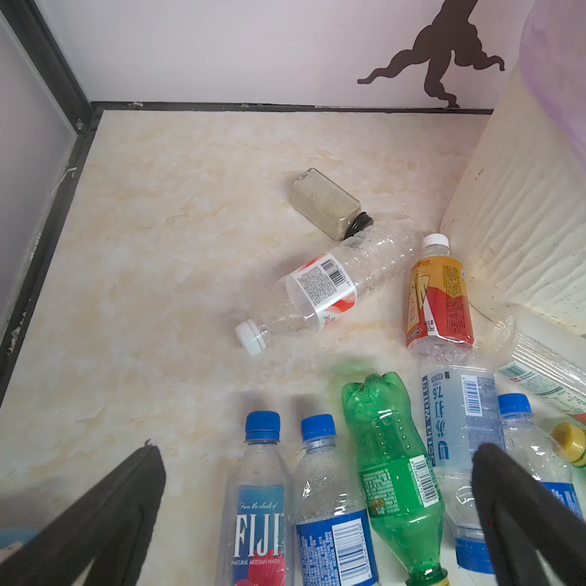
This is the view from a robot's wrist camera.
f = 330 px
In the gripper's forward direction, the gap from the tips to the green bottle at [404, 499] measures 3.4 inches.
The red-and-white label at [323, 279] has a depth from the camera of 12.7 inches.
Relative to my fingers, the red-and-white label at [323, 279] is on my right.
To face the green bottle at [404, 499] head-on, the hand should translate 2.7 inches right and 6.2 inches down.
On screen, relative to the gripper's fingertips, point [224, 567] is lower.
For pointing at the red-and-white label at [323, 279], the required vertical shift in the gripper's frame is down.
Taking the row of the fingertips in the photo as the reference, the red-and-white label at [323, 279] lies above it.
